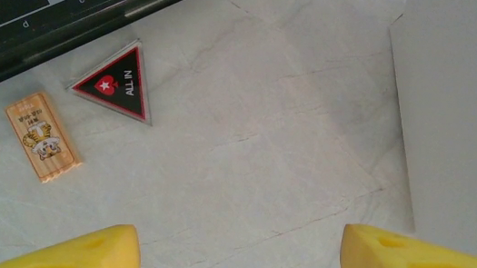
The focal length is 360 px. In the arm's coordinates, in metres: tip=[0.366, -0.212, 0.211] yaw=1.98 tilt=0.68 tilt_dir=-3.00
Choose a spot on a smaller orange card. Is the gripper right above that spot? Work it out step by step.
Smaller orange card: pixel (41, 136)
Spot straight below the gripper: (187, 203)
Offset right in the image: about -0.105 m
Offset up in the image: about 0.049 m
Image right, in the arm's axes = (cos(yaw), sin(yaw)) = (cos(1.98), sin(1.98)) = (-0.398, 0.917)
Image up, in the arm's axes = (-sin(yaw), cos(yaw)) = (-0.917, -0.398)
Move = offset right * image right + offset up * image up = -0.105 * (-0.398, 0.917) + 0.049 * (-0.917, -0.398) = (-0.003, -0.116) m
Target = tip + move = (0.366, -0.212) + (-0.003, -0.116) = (0.363, -0.328) m
Length of the move = sqrt((-0.003)^2 + (-0.116)^2) = 0.116 m
Lined up (within 0.02 m)? 0.116 >= 0.02, so no
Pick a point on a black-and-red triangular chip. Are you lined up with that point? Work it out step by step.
Black-and-red triangular chip: pixel (116, 83)
Spot straight below the gripper: (187, 203)
Offset right in the image: about -0.056 m
Offset up in the image: about 0.091 m
Image right, in the arm's axes = (cos(yaw), sin(yaw)) = (cos(1.98), sin(1.98)) = (-0.398, 0.917)
Image up, in the arm's axes = (-sin(yaw), cos(yaw)) = (-0.917, -0.398)
Move = offset right * image right + offset up * image up = -0.056 * (-0.398, 0.917) + 0.091 * (-0.917, -0.398) = (-0.061, -0.088) m
Target = tip + move = (0.366, -0.212) + (-0.061, -0.088) = (0.305, -0.300) m
Length of the move = sqrt((-0.061)^2 + (-0.088)^2) = 0.107 m
Lined up (within 0.02 m)? 0.107 >= 0.02, so no
